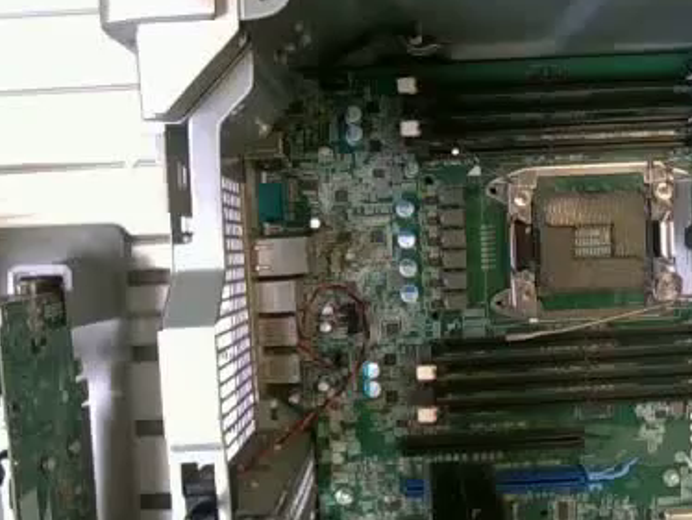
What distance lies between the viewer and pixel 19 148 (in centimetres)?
39.5

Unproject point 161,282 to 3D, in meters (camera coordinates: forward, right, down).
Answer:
(0.389, -0.095, 0.012)

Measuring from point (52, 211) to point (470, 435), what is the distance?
0.245m

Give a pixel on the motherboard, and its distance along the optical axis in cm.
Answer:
(593, 272), 35.1 cm

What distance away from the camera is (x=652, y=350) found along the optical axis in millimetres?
348

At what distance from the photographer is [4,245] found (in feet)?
1.277

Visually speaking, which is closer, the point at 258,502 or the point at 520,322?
the point at 258,502

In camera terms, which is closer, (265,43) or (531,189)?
(265,43)

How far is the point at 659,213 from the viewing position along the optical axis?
346 mm

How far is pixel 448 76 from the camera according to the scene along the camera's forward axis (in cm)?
35.5

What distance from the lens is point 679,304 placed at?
1.142 feet

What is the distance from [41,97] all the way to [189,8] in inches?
8.40

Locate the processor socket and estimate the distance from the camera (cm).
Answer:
(589, 234), 35.1 cm

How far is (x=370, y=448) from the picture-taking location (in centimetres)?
36.3

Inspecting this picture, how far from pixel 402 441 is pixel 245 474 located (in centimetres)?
9.2

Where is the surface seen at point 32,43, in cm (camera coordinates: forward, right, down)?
(39.4, -16.2, -11.2)

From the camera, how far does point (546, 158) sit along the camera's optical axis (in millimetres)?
353

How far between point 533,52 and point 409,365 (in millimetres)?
164

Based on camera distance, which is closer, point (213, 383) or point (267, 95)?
point (213, 383)
